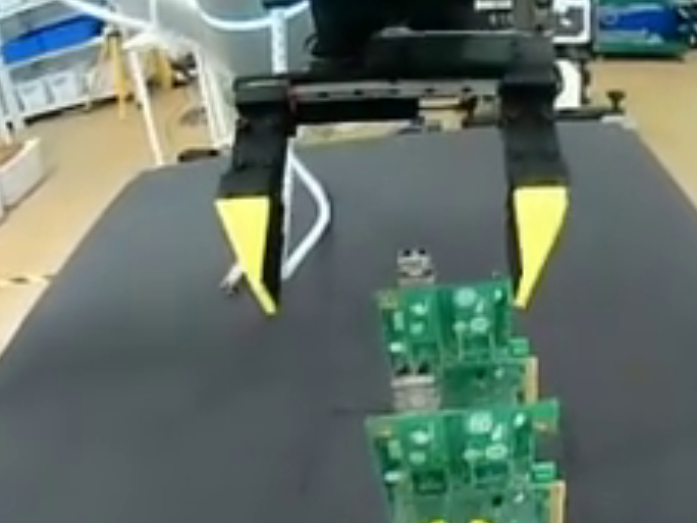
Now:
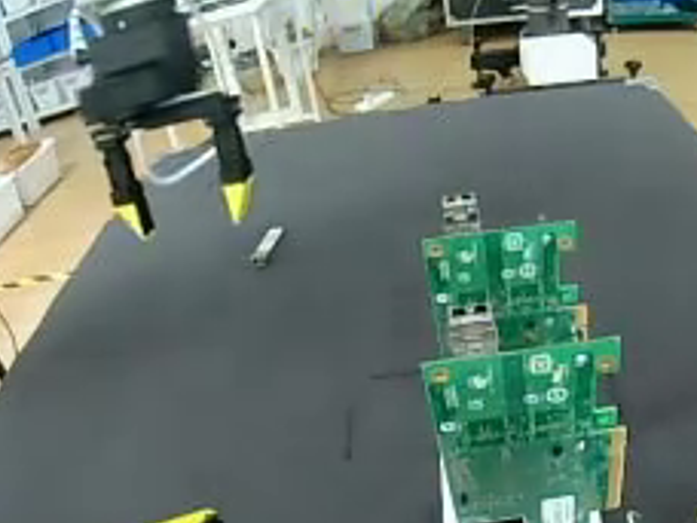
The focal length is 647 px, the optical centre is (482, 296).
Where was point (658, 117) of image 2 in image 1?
[631, 159]
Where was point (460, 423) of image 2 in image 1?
[403, 474]
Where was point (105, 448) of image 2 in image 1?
[73, 466]
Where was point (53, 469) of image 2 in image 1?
[22, 484]
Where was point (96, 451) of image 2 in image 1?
[64, 469]
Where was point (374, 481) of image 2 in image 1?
[328, 515]
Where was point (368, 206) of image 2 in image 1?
[338, 237]
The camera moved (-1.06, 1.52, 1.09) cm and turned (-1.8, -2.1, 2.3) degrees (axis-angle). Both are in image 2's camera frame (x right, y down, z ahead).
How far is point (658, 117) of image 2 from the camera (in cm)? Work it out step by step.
In image 1: (631, 159)
Lens distortion: too large to triangulate
Depth ~ 70.7 cm
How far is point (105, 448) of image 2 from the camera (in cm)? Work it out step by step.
In image 1: (73, 466)
Lens distortion: too large to triangulate
Depth ~ 38.1 cm
